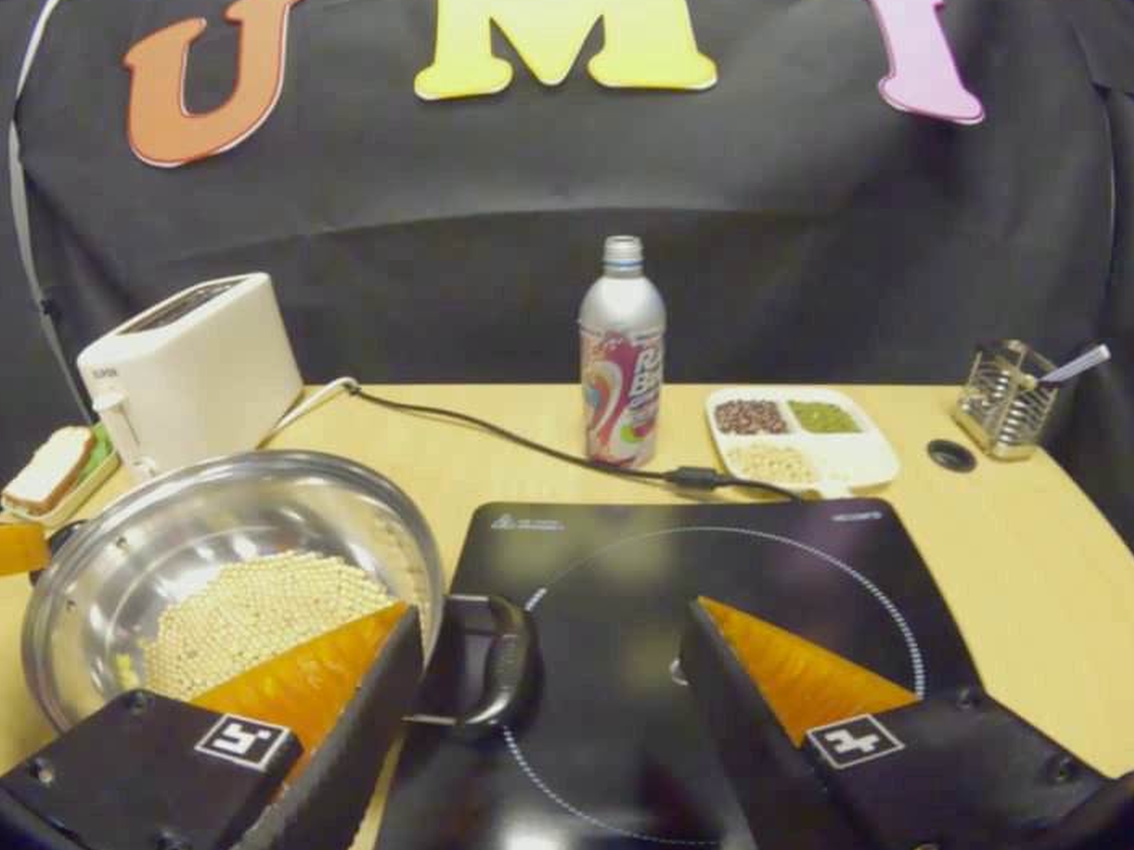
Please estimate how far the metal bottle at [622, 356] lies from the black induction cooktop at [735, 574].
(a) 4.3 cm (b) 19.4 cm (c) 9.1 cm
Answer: b
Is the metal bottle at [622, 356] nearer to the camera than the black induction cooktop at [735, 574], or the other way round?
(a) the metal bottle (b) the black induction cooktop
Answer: b
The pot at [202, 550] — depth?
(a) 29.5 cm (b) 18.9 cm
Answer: a
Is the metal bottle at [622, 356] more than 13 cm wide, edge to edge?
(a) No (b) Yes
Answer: a
